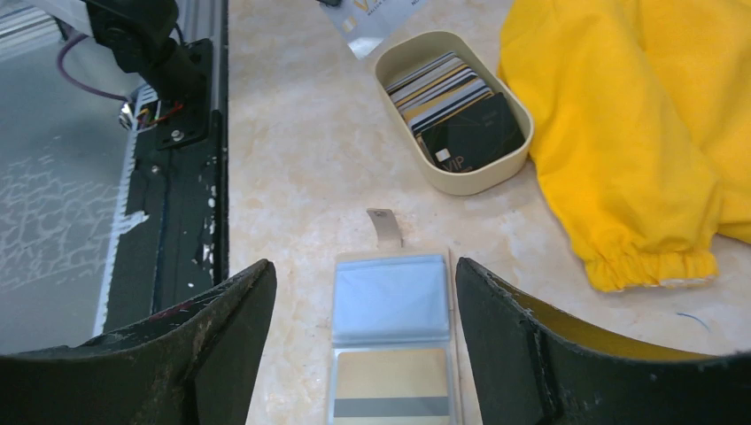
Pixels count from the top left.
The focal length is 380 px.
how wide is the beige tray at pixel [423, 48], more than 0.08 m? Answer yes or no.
Yes
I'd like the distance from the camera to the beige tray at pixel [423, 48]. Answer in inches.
16.5 in
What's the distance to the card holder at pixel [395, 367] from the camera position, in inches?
11.6 in
